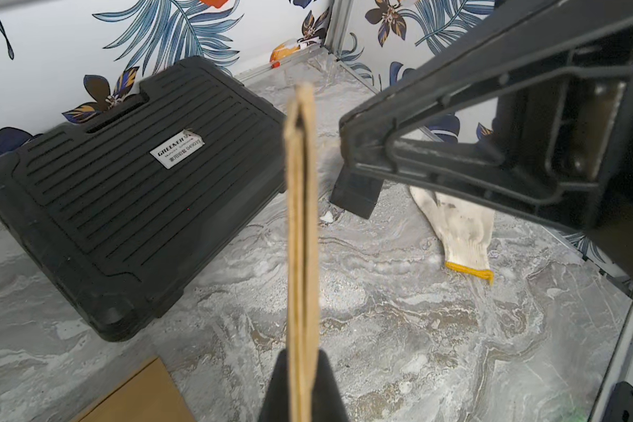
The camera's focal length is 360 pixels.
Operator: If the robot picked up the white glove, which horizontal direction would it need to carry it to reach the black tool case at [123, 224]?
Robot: left
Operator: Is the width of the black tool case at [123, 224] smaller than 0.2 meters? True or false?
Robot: false
